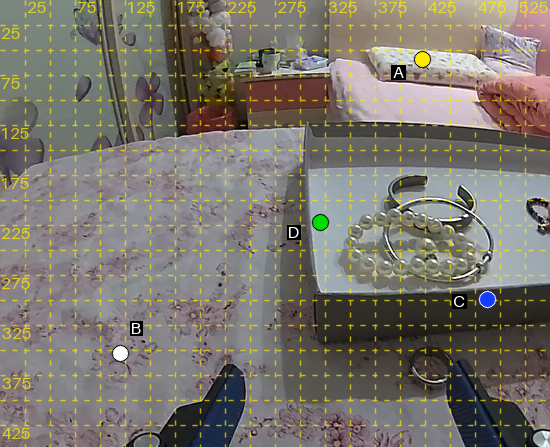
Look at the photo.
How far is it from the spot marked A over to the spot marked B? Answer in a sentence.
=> The distance is about 198.6 cm.
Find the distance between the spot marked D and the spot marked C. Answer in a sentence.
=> It's about 12.8 cm.
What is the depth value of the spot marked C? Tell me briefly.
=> 14.7 cm from the camera.
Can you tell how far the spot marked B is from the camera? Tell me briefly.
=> Roughly 17.8 cm from the viewpoint.
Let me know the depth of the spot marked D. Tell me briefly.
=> Looks like 25.2 cm.
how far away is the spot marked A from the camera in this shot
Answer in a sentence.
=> The spot marked A sits about 170.9 cm away.
